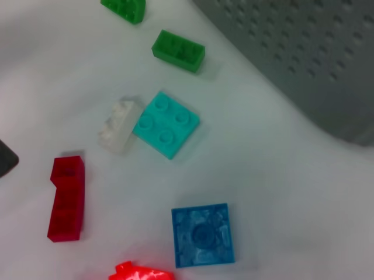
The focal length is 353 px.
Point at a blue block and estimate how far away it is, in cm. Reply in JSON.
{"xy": [202, 235], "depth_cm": 19.4}
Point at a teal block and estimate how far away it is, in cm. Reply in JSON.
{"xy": [167, 124], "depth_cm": 21.9}
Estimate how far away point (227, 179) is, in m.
0.21
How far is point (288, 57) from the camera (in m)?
0.18
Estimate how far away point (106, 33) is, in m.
0.25
